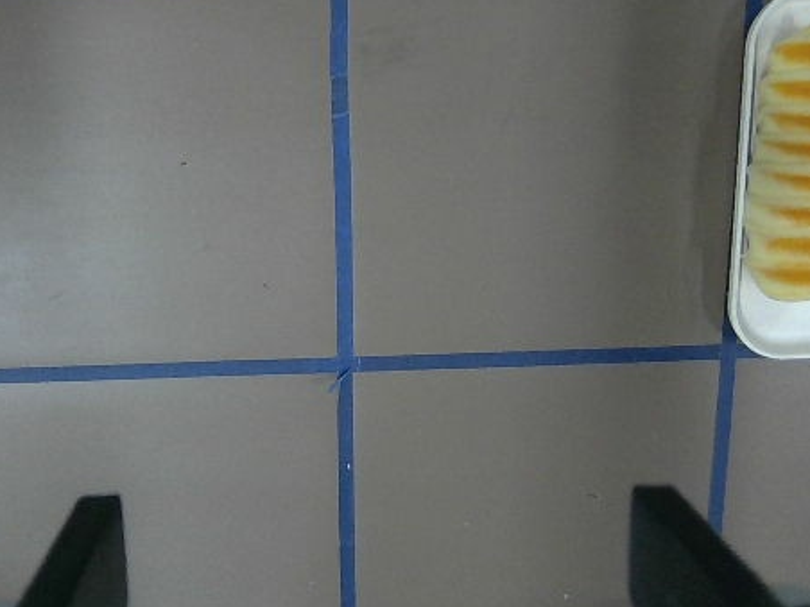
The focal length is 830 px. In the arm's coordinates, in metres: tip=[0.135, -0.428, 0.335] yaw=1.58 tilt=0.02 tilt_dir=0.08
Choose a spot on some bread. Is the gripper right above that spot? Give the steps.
Bread: pixel (805, 201)
Going straight down, the gripper lands at: (330, 229)
Error right in the image ≈ 0.259 m
Error up in the image ≈ 0.018 m
Image right, in the arm's axes = (cos(yaw), sin(yaw)) = (cos(1.58), sin(1.58)) = (-0.009, 1.000)
Image up, in the arm's axes = (-sin(yaw), cos(yaw)) = (-1.000, -0.009)
Move = error right × image right + error up × image up = 0.259 × (-0.009, 1.000) + 0.018 × (-1.000, -0.009) = (-0.020, 0.259) m
Target = tip + move = (0.135, -0.428) + (-0.020, 0.259) = (0.115, -0.169) m
Distance to move = √((-0.020)² + 0.259²) = 0.260 m
Lined up (within 0.02 m)? 0.260 ≥ 0.02, so no
